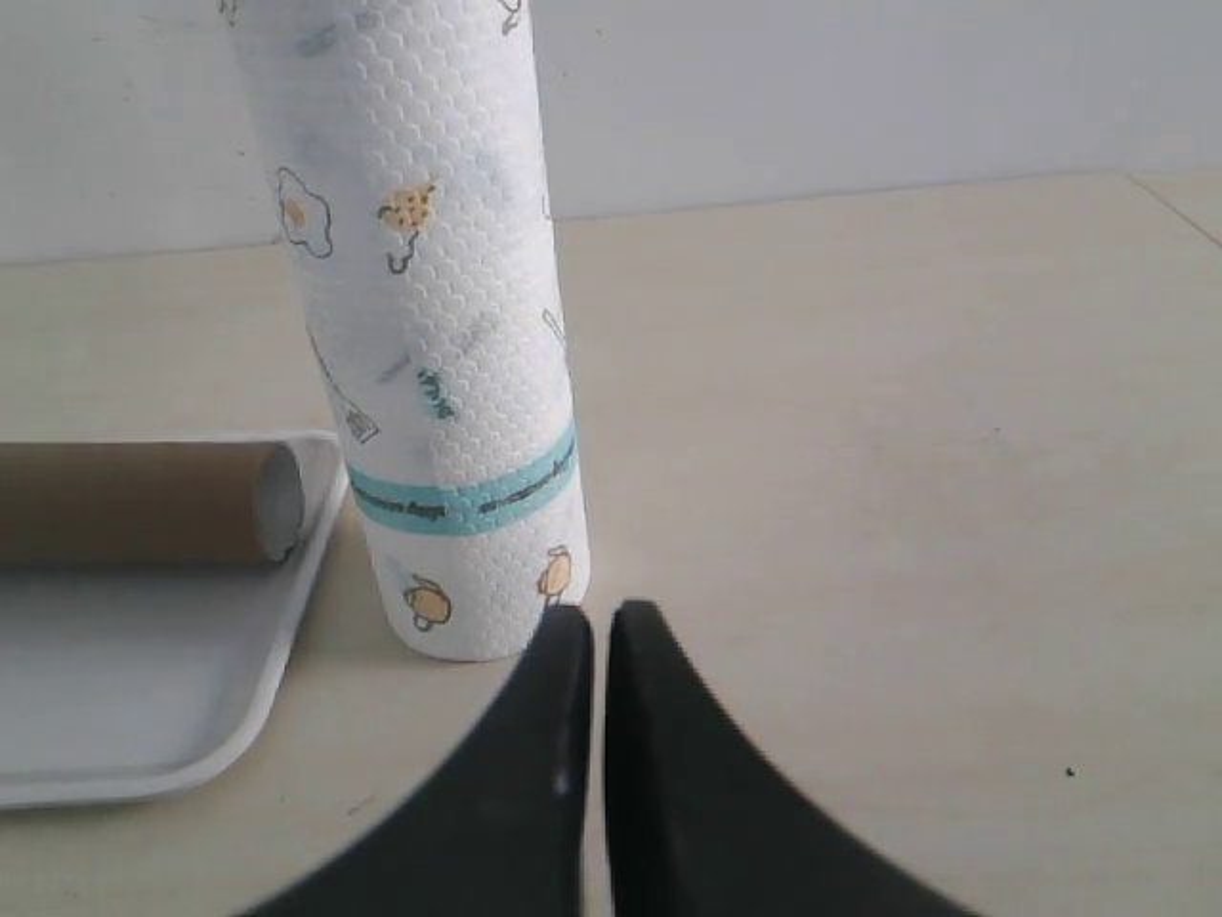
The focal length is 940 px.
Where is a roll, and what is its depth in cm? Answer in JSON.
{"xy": [392, 106], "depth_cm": 23.6}
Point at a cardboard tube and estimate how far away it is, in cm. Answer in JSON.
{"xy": [83, 505], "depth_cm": 37.2}
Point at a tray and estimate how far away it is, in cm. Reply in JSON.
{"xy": [138, 677], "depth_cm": 35.4}
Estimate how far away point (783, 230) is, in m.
0.635
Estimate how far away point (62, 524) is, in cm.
37.2
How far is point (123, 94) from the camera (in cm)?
62.1
